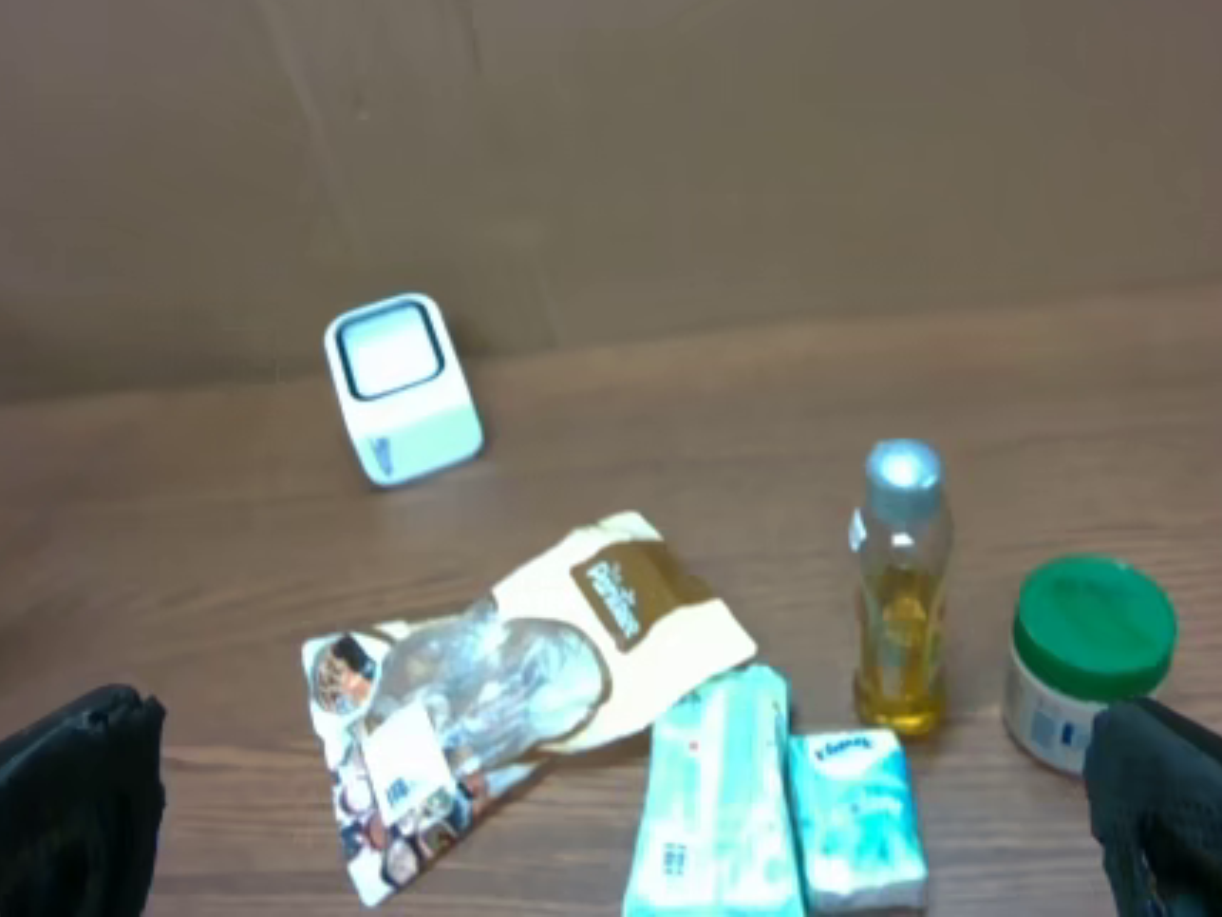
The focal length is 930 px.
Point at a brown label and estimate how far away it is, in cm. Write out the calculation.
Position in the image: (633, 579)
Edge pixels: (597, 611), (674, 562)
Size in pixels = √((674 − 597)² + (611 − 562)²) = 91 px
Real size ≈ 5.2 cm
Distance from the camera = focal length × real size ÷ size in pixels = 930 × 5.2 ÷ 91 = 53.1 cm
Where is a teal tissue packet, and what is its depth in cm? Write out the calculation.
Position in the image: (847, 764)
Edge pixels: (799, 830), (911, 813)
Size in pixels = √((911 − 799)² + (830 − 813)²) = 113 px
Real size ≈ 5.0 cm
Distance from the camera = focal length × real size ÷ size in pixels = 930 × 5.0 ÷ 113 = 41.2 cm
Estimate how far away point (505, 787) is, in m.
0.464
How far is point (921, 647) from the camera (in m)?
0.431
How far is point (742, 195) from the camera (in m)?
0.705
